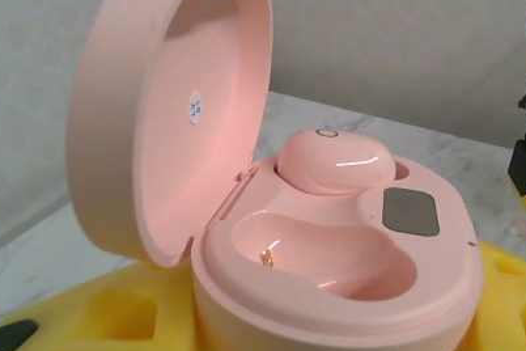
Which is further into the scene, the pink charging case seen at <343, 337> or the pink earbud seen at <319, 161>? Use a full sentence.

Measured from the camera, the farther of the pink charging case seen at <343, 337> and the pink earbud seen at <319, 161> is the pink earbud.

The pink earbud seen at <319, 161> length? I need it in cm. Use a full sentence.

Judging from the image, the pink earbud seen at <319, 161> is about 2.2cm long.

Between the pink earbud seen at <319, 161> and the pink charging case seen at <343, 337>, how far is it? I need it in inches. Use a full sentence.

The real-world distance between the pink charging case seen at <343, 337> and the pink earbud seen at <319, 161> is approximately 1.4in.

